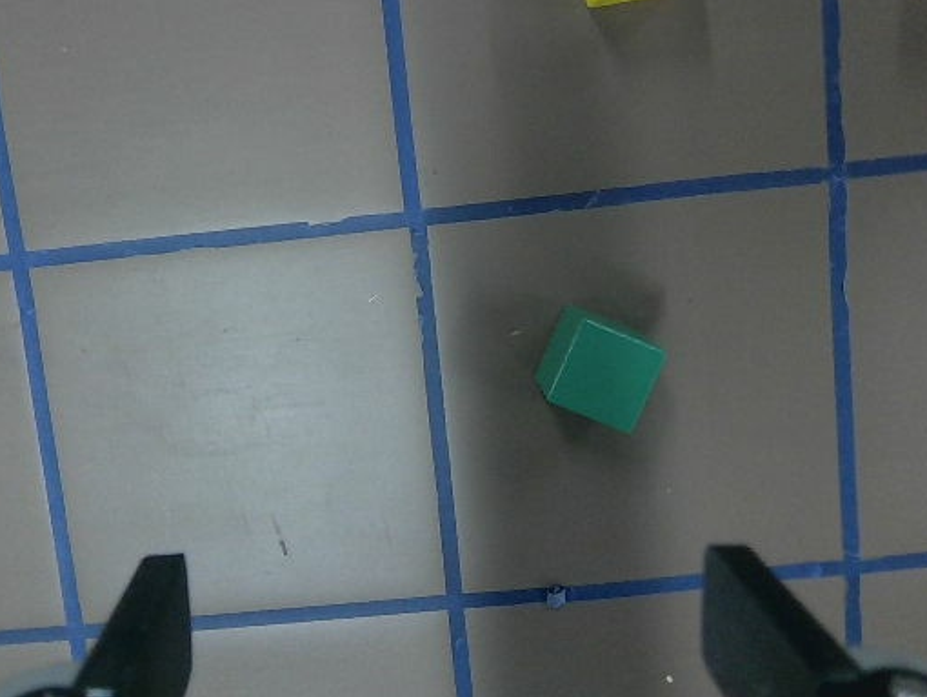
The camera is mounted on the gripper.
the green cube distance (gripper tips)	12.1 inches
